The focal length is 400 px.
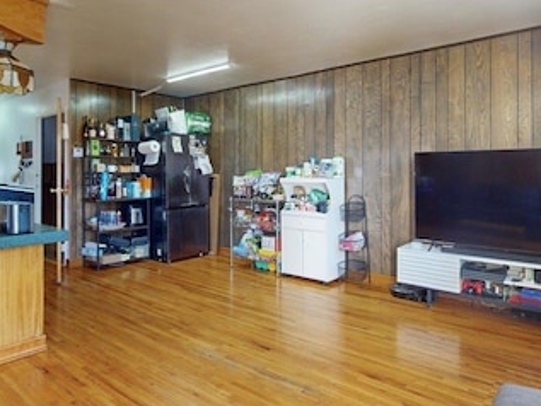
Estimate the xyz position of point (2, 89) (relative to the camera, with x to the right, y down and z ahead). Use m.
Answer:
(-1.87, -0.79, 2.54)

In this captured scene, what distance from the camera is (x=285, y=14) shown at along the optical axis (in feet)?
10.4

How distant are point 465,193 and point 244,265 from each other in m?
2.91

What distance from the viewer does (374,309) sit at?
396cm

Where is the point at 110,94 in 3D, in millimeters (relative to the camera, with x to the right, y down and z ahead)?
(-2398, -1613, 5592)

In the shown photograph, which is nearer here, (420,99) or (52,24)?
(52,24)

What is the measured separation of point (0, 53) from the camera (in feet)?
8.54

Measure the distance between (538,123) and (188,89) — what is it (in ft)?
14.5

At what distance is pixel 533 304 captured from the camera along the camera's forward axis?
3637 mm

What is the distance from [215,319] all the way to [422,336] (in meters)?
1.66

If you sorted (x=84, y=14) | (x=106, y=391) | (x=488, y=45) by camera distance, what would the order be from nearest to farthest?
(x=106, y=391)
(x=84, y=14)
(x=488, y=45)

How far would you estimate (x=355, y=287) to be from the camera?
4.69 metres

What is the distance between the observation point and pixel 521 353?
3141 millimetres

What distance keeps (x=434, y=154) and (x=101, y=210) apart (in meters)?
4.31

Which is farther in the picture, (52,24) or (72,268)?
(72,268)

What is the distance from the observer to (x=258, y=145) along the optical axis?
584cm

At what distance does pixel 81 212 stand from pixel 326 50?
3882 millimetres

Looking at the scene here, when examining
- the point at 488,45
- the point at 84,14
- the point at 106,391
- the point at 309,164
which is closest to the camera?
the point at 106,391

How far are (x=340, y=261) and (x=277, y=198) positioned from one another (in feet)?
3.56

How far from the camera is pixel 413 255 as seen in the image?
13.4ft

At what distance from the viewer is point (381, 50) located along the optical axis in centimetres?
427

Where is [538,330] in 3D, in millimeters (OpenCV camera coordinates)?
(2119, 1000, 3597)
